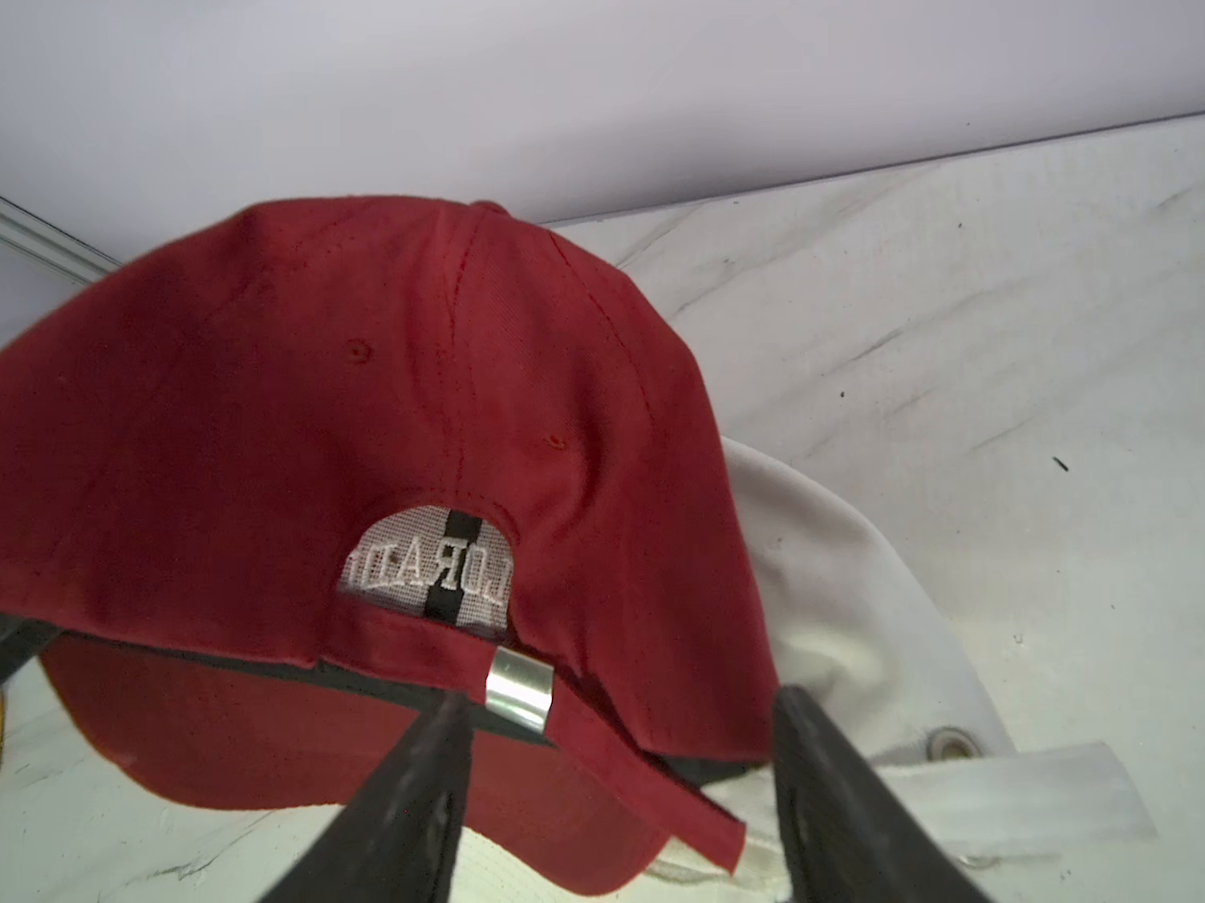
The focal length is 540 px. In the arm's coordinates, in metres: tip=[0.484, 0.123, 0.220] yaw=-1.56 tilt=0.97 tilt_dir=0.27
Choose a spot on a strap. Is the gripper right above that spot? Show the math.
Strap: at (637, 773)
Where the gripper would land: (677, 712)
Offset right in the image ≈ -0.014 m
Offset up in the image ≈ -0.013 m
Image right, in the arm's axes = (cos(yaw), sin(yaw)) = (cos(-1.56), sin(-1.56)) = (0.011, -1.000)
Image up, in the arm's axes = (-sin(yaw), cos(yaw)) = (1.000, 0.011)
Move = offset right × image right + offset up × image up = -0.014 × (0.011, -1.000) + (-0.013) × (1.000, 0.011) = (-0.013, 0.014) m
New position = tip + move = (0.484, 0.123) + (-0.013, 0.014) = (0.471, 0.137) m
Length of the move = √((-0.013)² + 0.014²) = 0.019 m
Lined up (within 0.02 m)? 0.019 < 0.02, so yes
